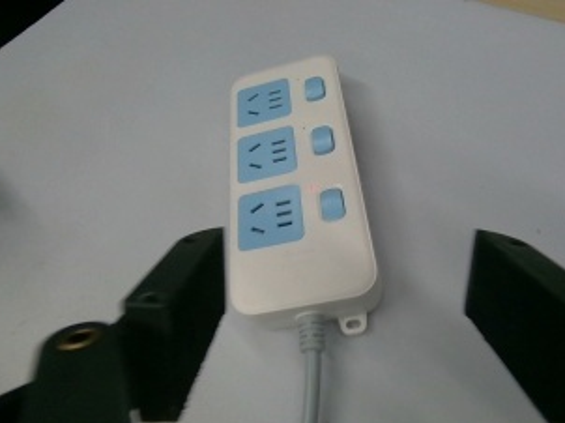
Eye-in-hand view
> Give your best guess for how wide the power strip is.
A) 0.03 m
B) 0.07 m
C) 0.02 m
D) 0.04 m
B)
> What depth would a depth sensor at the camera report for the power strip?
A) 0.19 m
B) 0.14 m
A)
